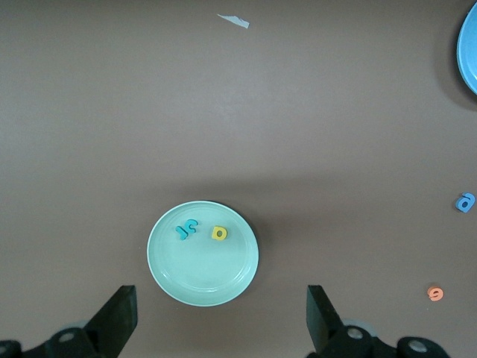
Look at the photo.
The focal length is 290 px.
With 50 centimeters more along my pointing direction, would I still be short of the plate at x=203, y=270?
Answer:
No
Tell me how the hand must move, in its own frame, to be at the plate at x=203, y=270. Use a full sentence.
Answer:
Go 6.0 centimeters to the left, 13.3 centimeters down and 36.1 centimeters forward.
